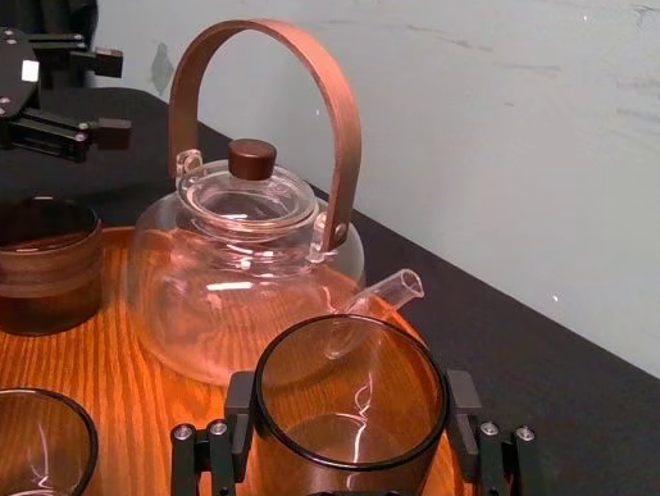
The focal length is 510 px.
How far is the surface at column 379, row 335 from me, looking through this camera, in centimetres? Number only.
19.3

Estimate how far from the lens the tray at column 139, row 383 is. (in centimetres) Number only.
27.3

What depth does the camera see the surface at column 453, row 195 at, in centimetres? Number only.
43.6

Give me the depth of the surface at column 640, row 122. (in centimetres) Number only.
32.1

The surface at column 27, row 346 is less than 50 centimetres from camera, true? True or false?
true

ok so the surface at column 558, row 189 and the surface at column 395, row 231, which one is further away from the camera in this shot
surface at column 395, row 231

